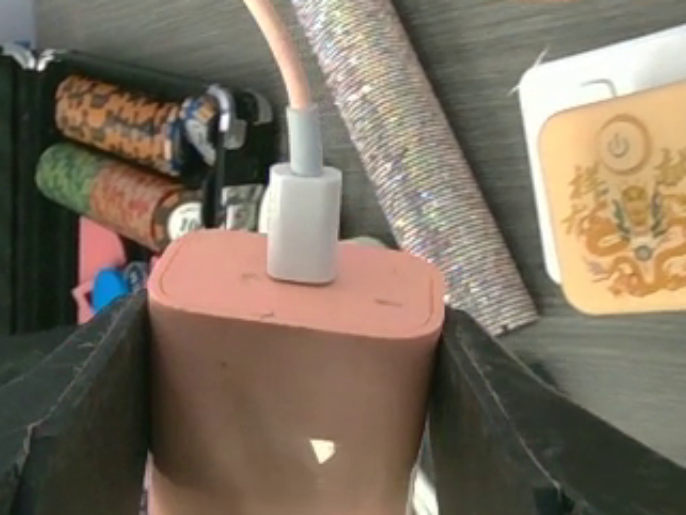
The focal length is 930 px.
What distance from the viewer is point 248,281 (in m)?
0.133

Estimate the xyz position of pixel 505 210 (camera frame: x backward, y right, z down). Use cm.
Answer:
(-37.5, 6.5, -1.9)

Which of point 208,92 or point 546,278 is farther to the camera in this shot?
point 208,92

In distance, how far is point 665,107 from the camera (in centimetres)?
22.7

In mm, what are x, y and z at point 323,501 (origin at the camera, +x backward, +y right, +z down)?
(-136, -3, 35)

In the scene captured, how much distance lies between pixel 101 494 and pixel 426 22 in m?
0.316

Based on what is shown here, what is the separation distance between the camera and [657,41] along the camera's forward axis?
0.948ft

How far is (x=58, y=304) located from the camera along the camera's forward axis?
0.632m

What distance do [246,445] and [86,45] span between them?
1.726 feet

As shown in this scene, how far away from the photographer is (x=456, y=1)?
0.380m

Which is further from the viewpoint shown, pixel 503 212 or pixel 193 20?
pixel 193 20

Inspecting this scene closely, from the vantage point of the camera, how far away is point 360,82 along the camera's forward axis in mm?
373

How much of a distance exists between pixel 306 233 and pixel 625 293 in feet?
0.452

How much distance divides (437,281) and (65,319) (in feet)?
1.772

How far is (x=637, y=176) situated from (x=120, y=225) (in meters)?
0.346

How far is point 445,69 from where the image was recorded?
388 mm

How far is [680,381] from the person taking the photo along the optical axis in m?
0.330

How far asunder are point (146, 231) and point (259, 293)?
1.241 ft

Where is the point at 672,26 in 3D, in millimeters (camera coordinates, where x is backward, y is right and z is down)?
(-315, 112, -79)

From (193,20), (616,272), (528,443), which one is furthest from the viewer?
(193,20)

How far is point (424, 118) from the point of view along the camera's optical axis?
366 millimetres

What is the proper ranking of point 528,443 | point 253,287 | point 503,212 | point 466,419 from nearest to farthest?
1. point 528,443
2. point 466,419
3. point 253,287
4. point 503,212

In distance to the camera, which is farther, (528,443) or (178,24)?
(178,24)
